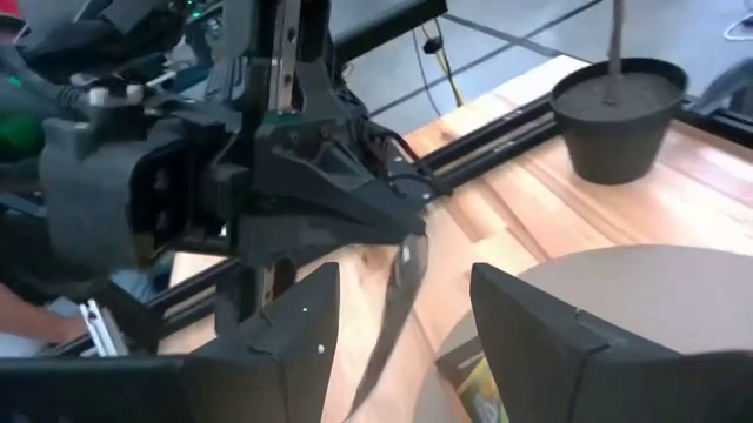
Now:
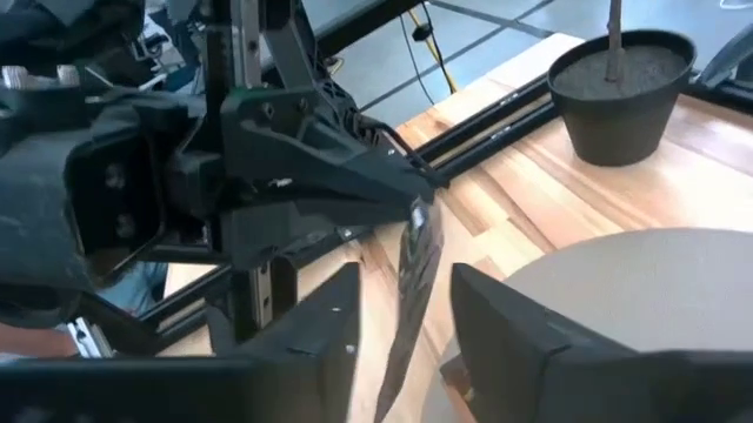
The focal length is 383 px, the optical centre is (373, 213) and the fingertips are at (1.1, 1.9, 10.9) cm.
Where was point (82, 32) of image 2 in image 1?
[135, 40]
